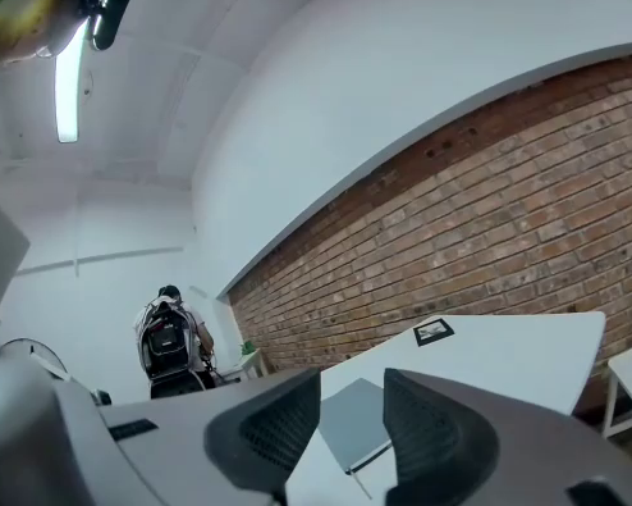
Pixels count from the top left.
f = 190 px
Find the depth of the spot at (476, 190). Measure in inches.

Approximately 21.5 in.

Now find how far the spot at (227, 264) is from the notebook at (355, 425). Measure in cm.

It comes to 172.7 cm.

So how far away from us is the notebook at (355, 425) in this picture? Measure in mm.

That's 250 mm.

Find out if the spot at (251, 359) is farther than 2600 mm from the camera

No

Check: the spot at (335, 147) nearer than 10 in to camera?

No

